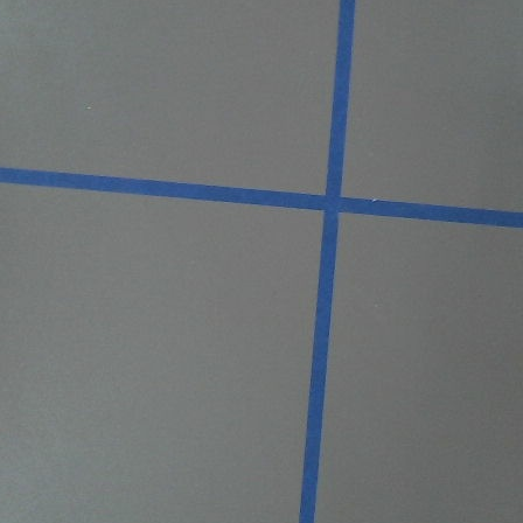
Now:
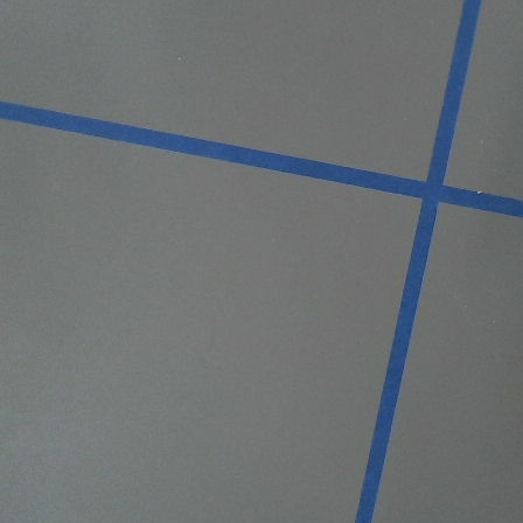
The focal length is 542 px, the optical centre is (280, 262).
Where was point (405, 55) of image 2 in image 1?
[293, 84]
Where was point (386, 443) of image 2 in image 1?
[319, 440]
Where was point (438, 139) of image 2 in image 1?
[331, 156]
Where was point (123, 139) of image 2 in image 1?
[46, 185]
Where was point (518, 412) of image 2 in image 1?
[437, 399]
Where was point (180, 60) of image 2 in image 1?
[91, 109]
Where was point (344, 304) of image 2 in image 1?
[265, 314]
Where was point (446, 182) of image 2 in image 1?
[343, 194]
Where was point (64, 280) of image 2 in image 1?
[5, 319]
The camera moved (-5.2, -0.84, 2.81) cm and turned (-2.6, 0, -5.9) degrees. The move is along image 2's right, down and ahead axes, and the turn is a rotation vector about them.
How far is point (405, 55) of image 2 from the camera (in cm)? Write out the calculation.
Same point in image 1: (293, 84)
Lens distortion: small
With the camera's turn undone = (293, 84) rotated by (2.6, 0, 5.9) degrees = (313, 59)
Parallax in x = 313 - 405 = -92 px
Pixels from centre = 313 - 280 = 33 px
Depth = (focal length × move right - pixels from centre × move ahead) / parallax = (542 × (-5.2) - 33 × 2.81) / (-92) = (-2818.4 - 92.73) / (-92) = -2911.13 / (-92) = 31.6 cm
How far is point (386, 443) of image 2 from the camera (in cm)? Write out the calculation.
Same point in image 1: (319, 440)
Lens distortion: small
With the camera's turn undone = (319, 440) rotated by (2.6, 0, 5.9) degrees = (301, 416)
Parallax in x = 301 - 386 = -85 px
Pixels from centre = 301 - 280 = 21 px
Depth = (focal length × move right - pixels from centre × move ahead) / parallax = (542 × (-5.2) - 21 × 2.81) / (-85) = (-2818.4 - 59.01) / (-85) = -2877.41 / (-85) = 33.9 cm
